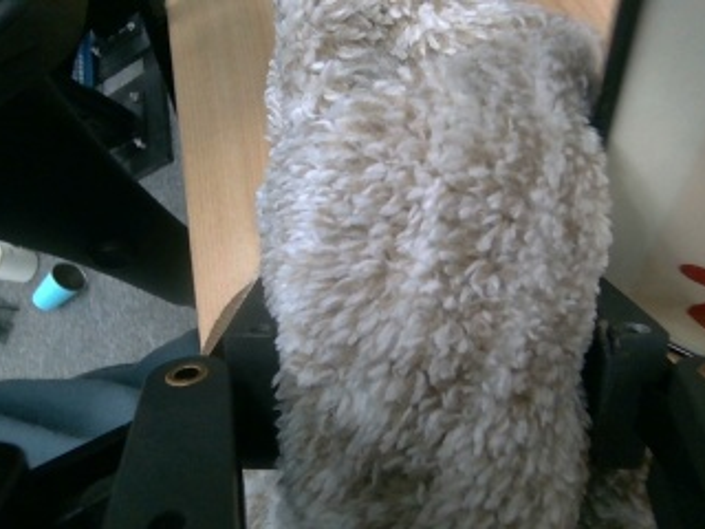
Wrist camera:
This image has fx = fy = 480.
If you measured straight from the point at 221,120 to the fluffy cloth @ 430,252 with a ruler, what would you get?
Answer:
In the real scene, the point at 221,120 and the fluffy cloth @ 430,252 are separated by 5.8 in, point to point.
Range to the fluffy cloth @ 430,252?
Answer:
The fluffy cloth @ 430,252 is at a depth of 2.6 in.
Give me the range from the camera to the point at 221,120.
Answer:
The point at 221,120 sits 7.4 in from the camera.
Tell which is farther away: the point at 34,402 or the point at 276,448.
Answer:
Depth comparison of the point at 34,402 and the point at 276,448: the farther is the point at 34,402.
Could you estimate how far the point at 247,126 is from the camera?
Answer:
The distance from the camera to the point at 247,126 comes out to 7.2 in.
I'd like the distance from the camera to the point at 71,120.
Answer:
From the lens, the point at 71,120 is about 8.4 in away.
